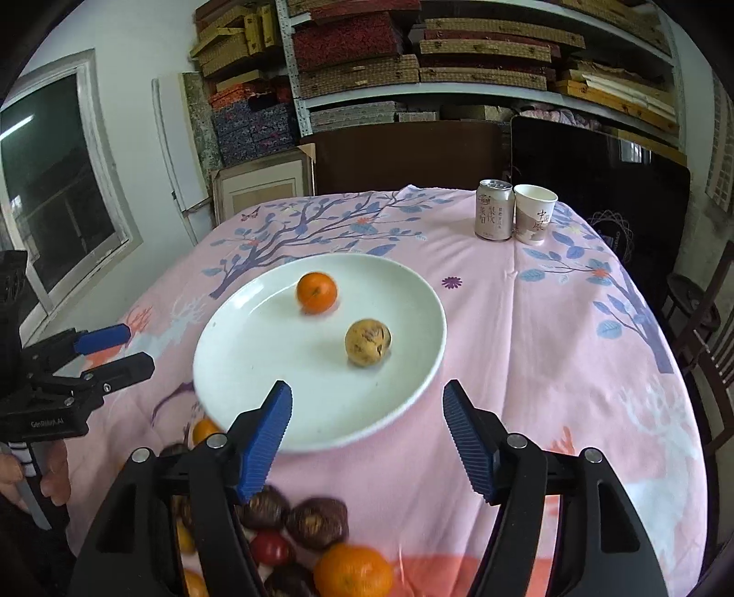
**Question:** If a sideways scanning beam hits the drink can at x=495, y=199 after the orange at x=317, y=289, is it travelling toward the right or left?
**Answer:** Right.

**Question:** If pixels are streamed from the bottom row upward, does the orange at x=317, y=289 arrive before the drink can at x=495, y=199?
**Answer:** Yes.

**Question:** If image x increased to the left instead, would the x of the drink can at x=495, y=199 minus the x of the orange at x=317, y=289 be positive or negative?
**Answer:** Negative.

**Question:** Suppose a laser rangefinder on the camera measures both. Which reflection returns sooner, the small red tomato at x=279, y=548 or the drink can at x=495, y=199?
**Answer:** The small red tomato.

